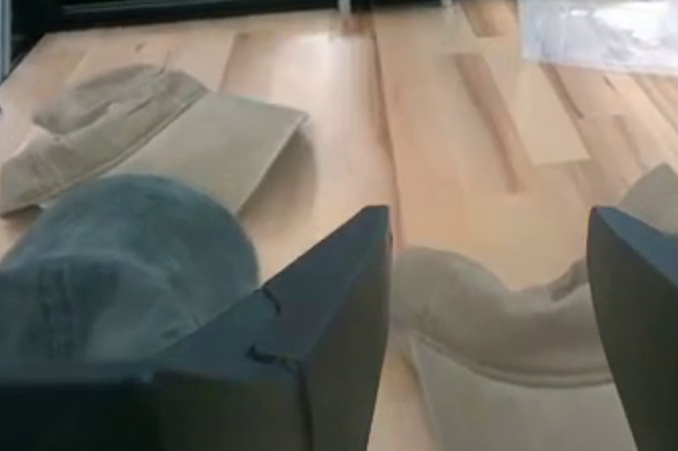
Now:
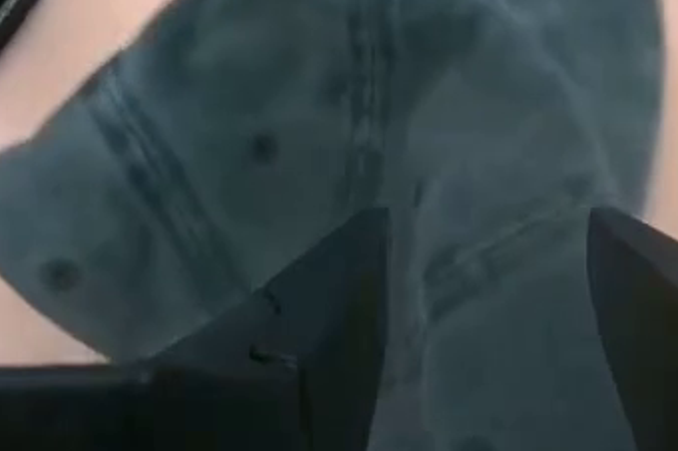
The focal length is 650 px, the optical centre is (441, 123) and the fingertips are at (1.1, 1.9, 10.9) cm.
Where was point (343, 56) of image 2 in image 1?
[37, 317]
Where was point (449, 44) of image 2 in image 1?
[103, 291]
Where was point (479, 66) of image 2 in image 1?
[124, 301]
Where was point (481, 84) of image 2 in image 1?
[128, 304]
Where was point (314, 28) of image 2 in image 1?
[14, 305]
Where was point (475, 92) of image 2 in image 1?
[125, 310]
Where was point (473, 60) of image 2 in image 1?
[119, 297]
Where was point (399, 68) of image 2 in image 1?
[75, 315]
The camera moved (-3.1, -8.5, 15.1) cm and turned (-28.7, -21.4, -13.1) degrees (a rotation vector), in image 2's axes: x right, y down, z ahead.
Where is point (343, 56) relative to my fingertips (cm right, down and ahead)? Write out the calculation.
In image 1: (37, 317)
Lens distortion: small
Without the rotation = (37, 317) rotated by (28.7, 21.4, 13.1) degrees = (328, -80)
Disparity in y = -80 - 56 = -136 px
Pixels from centre = -80 - 123 = -203 px
Depth = (focal length × move down - pixels from centre × move ahead) / disparity = (650 × (-8.5) - (-203) × 15.1) / (-136) = (-5525 - (-3065.3)) / (-136) = -2459.7 / (-136) = 18.1 cm
Right of the camera = (x - centre x) × depth / focal length = (343 - 441) × 18.1 / 650 = -2.7 cm
Down from the camera = (y - centre y) × depth / focal length = (56 - 123) × 18.1 / 650 = -1.9 cm
Offset = (right, down, depth) - fingertips = (-2.7, -1.9, 18.1) - (1.1, 1.9, 10.9) = (-3.8, -3.8, 7.2) cm
Between the fingers? no
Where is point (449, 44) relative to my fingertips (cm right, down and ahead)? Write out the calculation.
In image 1: (103, 291)
Lens distortion: small
Without the rotation = (103, 291) rotated by (28.7, 21.4, 13.1) degrees = (381, -91)
Disparity in y = -91 - 44 = -135 px
Pixels from centre = -91 - 123 = -214 px
Depth = (focal length × move down - pixels from centre × move ahead) / disparity = (650 × (-8.5) - (-214) × 15.1) / (-135) = (-5525 - (-3231.4)) / (-135) = -2293.6 / (-135) = 17.0 cm
Right of the camera = (x - centre x) × depth / focal length = (449 - 441) × 17.0 / 650 = 0.2 cm
Down from the camera = (y - centre y) × depth / focal length = (44 - 123) × 17.0 / 650 = -2.1 cm
Offset = (right, down, depth) - fingertips = (0.2, -2.1, 17.0) - (1.1, 1.9, 10.9) = (-0.9, -4.0, 6.1) cm
Between the fingers? no
